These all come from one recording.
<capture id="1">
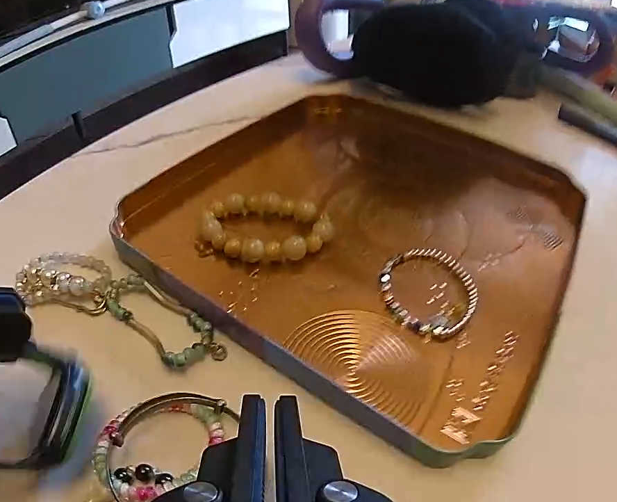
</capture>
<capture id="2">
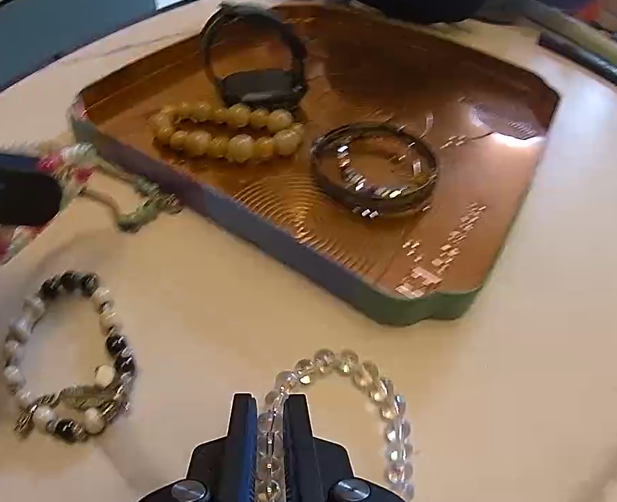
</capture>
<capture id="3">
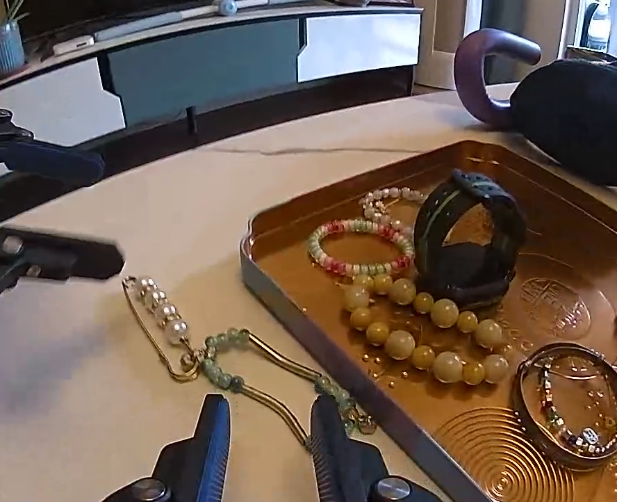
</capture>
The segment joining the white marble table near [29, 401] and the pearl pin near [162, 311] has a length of 8 centimetres.
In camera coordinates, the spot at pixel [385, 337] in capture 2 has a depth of 15 centimetres.
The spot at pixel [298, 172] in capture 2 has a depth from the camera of 21 centimetres.
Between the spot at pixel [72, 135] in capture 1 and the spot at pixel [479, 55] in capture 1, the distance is 123 centimetres.
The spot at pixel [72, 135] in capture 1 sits 117 centimetres from the camera.
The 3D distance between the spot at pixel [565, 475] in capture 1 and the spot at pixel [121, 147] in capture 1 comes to 40 centimetres.
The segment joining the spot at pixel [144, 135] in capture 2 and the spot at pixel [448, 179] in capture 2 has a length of 17 centimetres.
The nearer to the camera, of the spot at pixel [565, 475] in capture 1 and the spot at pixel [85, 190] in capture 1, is the spot at pixel [565, 475] in capture 1.
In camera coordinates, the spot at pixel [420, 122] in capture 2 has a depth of 24 centimetres.
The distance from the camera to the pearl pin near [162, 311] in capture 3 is 19 centimetres.
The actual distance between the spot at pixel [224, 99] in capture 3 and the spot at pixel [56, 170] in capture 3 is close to 109 centimetres.
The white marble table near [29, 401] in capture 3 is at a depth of 15 centimetres.
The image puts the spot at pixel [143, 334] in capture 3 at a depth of 19 centimetres.
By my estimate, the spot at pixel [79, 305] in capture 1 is 21 centimetres from the camera.
